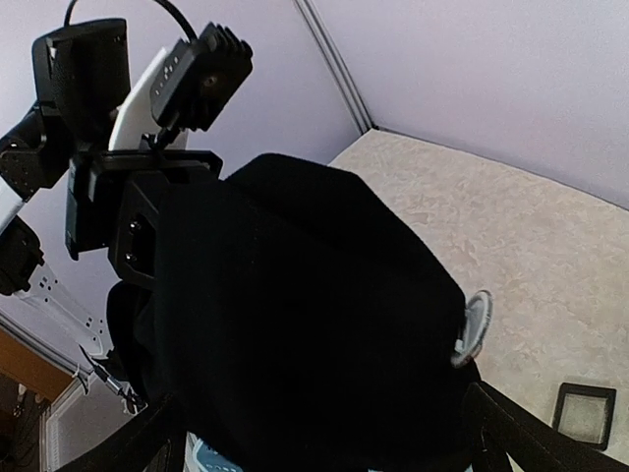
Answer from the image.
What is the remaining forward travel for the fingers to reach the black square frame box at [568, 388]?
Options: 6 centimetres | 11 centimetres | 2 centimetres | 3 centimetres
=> 11 centimetres
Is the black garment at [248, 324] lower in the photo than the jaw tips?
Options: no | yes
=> no
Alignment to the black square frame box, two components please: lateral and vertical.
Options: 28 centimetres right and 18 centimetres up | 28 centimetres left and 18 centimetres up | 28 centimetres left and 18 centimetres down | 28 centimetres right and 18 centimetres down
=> 28 centimetres right and 18 centimetres down
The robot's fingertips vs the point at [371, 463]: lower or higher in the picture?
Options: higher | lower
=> higher
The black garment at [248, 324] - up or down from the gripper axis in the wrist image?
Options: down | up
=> up
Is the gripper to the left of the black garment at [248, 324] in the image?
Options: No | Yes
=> No
